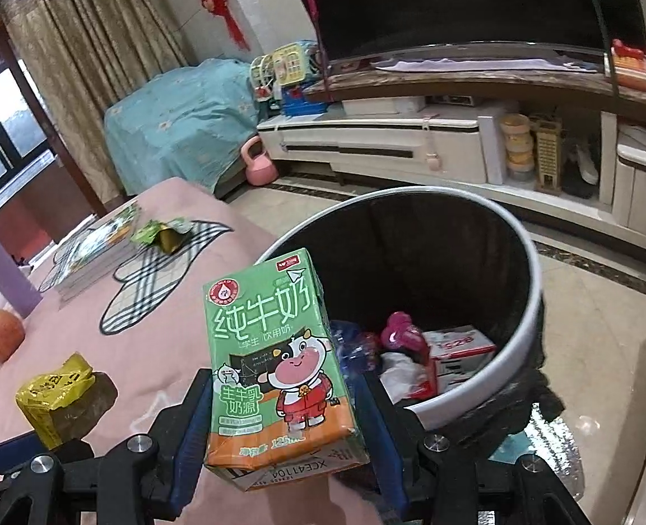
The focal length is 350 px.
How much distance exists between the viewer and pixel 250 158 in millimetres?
1743

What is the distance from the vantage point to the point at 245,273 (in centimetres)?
13.9

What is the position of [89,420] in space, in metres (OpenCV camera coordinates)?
(-0.116, 0.079, 0.131)

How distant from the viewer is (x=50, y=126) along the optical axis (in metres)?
1.804

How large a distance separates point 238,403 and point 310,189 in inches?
60.85

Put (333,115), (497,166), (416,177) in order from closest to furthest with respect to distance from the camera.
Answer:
(497,166), (416,177), (333,115)

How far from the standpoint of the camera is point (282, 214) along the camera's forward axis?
4.919ft

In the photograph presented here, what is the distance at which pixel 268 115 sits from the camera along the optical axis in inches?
67.11

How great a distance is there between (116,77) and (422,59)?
83.74 inches

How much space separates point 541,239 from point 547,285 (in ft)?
0.584

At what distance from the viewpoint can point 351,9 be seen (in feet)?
3.413

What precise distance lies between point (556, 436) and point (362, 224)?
361 millimetres

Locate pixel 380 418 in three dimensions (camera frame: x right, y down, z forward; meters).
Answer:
(0.017, 0.043, 0.089)

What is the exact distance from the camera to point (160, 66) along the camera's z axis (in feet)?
6.929

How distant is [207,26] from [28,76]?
4.556 feet

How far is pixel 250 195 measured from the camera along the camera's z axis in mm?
1786

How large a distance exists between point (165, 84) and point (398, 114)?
1576 millimetres

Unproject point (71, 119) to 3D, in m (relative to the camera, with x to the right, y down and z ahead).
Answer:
(-1.697, -1.049, 1.783)

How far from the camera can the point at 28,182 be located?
8.682ft

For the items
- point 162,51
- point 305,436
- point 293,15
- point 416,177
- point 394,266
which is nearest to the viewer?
point 305,436

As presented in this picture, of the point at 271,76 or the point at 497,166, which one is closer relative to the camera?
the point at 497,166

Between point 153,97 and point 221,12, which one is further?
point 153,97

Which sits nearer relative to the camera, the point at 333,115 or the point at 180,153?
the point at 333,115
